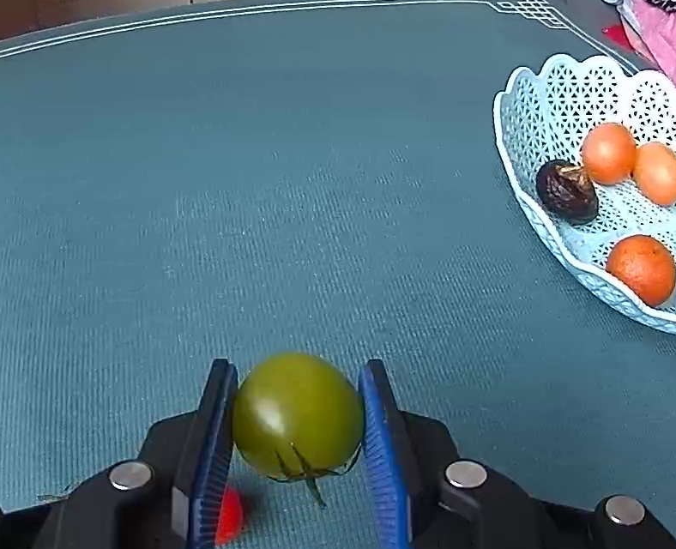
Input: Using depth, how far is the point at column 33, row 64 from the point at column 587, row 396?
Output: approx. 17.6 inches
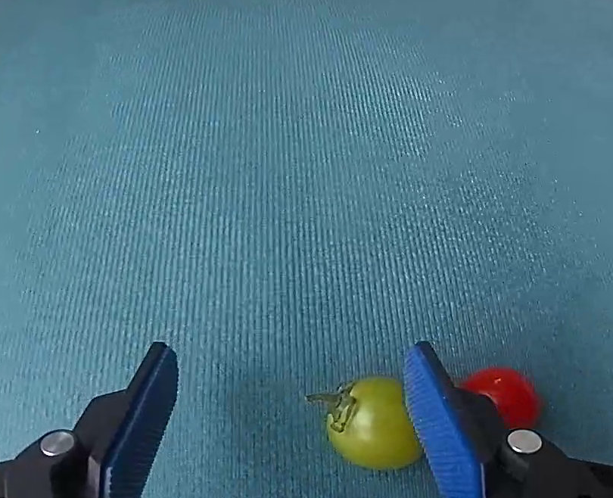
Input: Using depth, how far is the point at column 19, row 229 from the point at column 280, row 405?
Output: approx. 4.9 inches
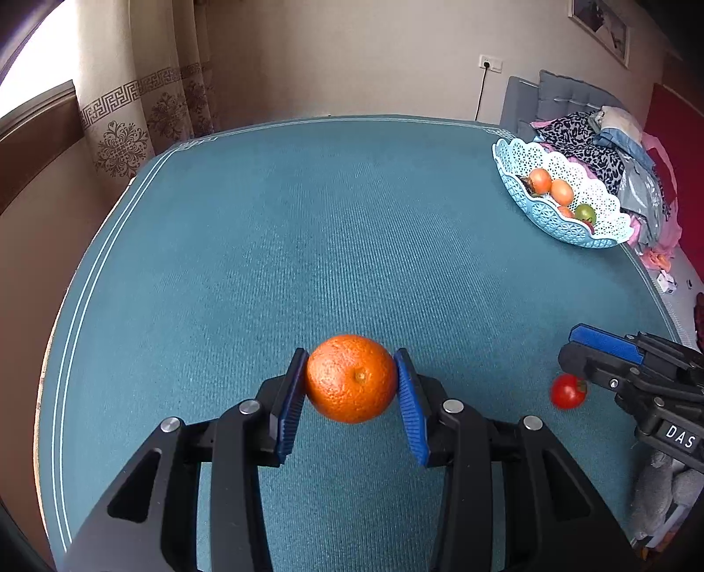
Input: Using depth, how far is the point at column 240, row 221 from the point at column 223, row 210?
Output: approx. 1.3 inches
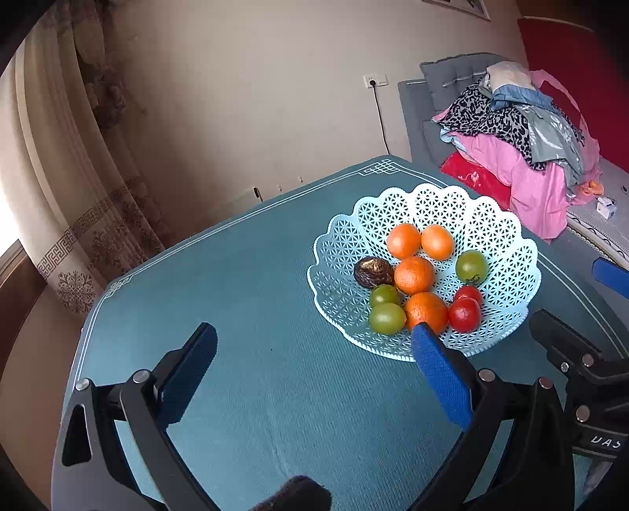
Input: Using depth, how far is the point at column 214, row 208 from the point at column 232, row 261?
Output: approx. 45.3 inches
